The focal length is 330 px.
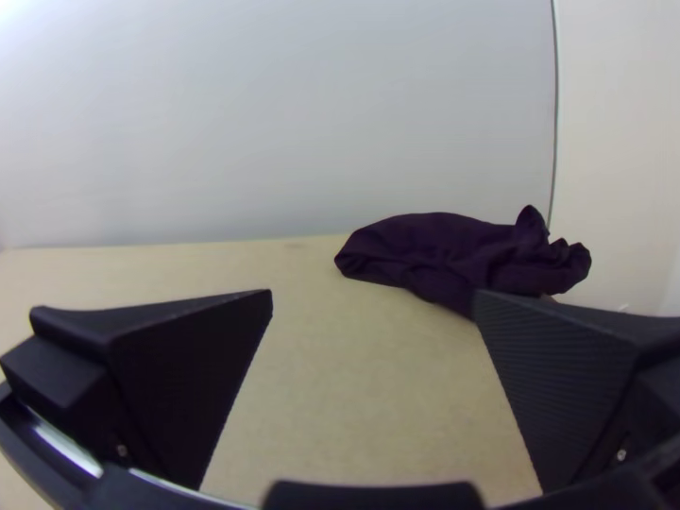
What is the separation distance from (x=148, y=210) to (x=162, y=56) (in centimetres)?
30.1

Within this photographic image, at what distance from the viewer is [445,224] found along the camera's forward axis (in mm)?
405

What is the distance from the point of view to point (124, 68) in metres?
0.450

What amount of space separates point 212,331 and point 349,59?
1.856ft

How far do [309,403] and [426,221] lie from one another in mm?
281

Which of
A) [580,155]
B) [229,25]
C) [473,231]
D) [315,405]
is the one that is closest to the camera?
[315,405]

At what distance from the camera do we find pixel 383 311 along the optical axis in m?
0.350

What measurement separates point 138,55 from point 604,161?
1.143 metres

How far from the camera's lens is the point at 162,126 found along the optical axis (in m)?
0.513

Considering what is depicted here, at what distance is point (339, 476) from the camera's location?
0.176 m

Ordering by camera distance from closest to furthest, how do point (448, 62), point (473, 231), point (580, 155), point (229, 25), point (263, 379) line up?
point (263, 379)
point (473, 231)
point (229, 25)
point (448, 62)
point (580, 155)

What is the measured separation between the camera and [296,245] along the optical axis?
53.2 cm

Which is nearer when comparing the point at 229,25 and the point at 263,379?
the point at 263,379

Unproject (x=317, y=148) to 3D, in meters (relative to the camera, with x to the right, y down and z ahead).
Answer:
(-0.042, -0.191, 0.565)

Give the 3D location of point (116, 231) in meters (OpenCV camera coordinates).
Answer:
(-0.483, -0.033, 0.577)

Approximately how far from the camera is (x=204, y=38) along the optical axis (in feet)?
1.494

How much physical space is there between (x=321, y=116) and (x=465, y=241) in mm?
341

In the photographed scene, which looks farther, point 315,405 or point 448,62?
point 448,62

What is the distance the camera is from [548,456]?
2.28 inches

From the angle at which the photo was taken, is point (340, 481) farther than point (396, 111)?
No

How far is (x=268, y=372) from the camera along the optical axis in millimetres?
271

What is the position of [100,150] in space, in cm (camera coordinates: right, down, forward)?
(-50.3, -19.1, 50.9)

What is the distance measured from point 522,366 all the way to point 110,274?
0.570m
